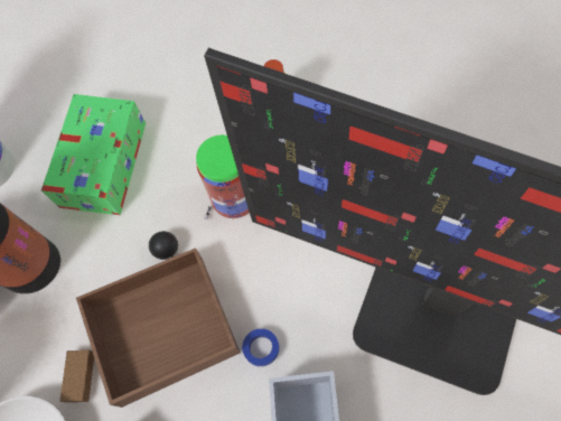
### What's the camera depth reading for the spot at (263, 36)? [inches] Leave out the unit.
40.8

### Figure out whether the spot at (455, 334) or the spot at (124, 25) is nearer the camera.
spot at (455, 334)

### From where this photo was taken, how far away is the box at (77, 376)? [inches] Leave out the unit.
31.8

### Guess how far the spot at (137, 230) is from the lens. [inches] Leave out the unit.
35.8

